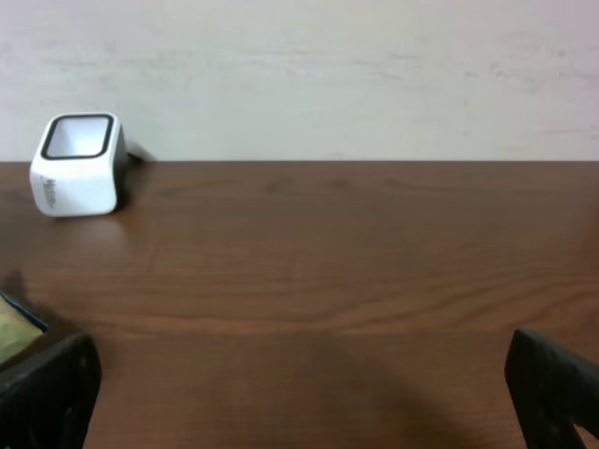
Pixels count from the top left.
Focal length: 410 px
Point (x=305, y=111) lies at roughly 22.5 inches from the camera.
The distance of point (x=394, y=82) from point (x=50, y=92) is about 18.5 inches.
Measured from the camera, the closer of point (x=431, y=408) and point (x=394, y=82) is point (x=431, y=408).
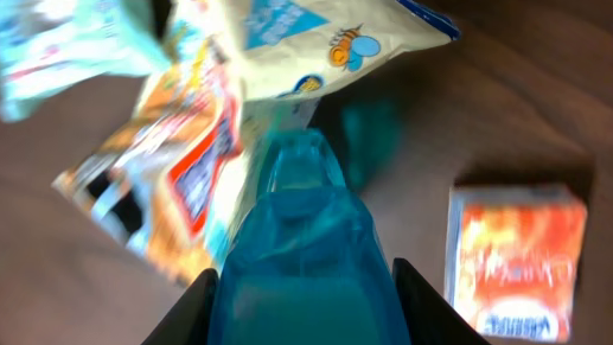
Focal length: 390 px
Point (x=396, y=89) lies at roughly 7.6 inches from the camera.
The distance of point (x=529, y=33) from point (x=11, y=83) is about 10.7 inches.
Measured from the camera, the closer of point (x=529, y=33) and point (x=324, y=221) is point (x=324, y=221).
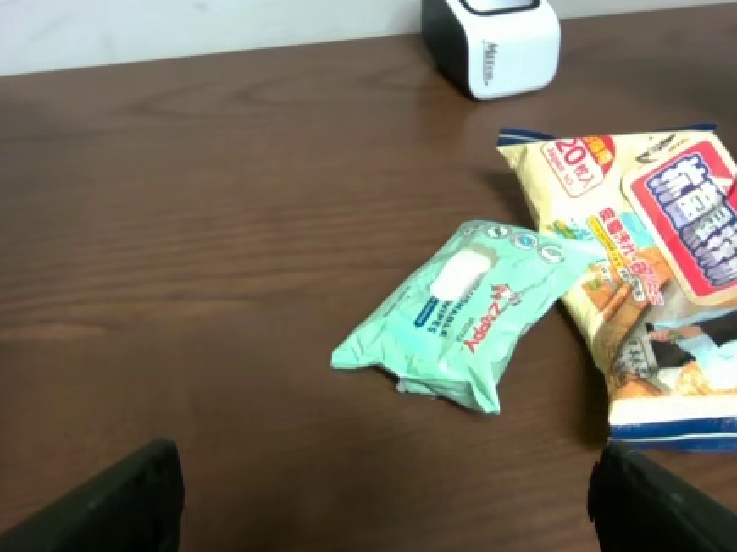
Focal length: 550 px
Point (x=260, y=522) lies at roughly 8.4 inches from the camera.
The distance of point (x=683, y=102) from point (x=473, y=369) is about 15.0 inches.
Measured from the camera, the closer of point (x=683, y=102) and point (x=473, y=369) is point (x=473, y=369).
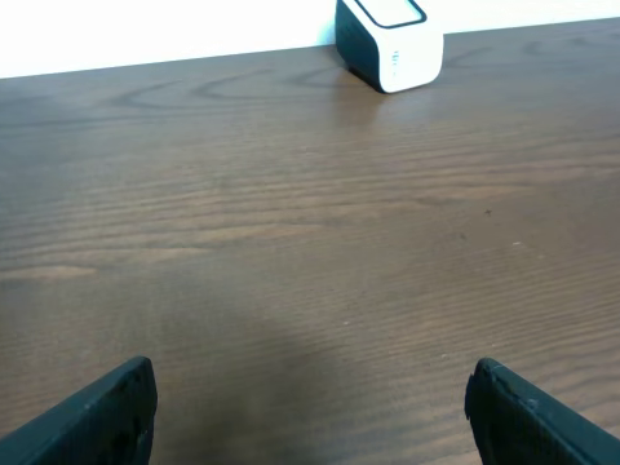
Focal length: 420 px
Point (x=412, y=106) lies at roughly 17.8 inches from the camera.
The distance of point (x=457, y=315) from point (x=412, y=106) is about 10.6 inches.
Measured from the camera, the closer of point (x=457, y=315) and point (x=159, y=164) is point (x=457, y=315).
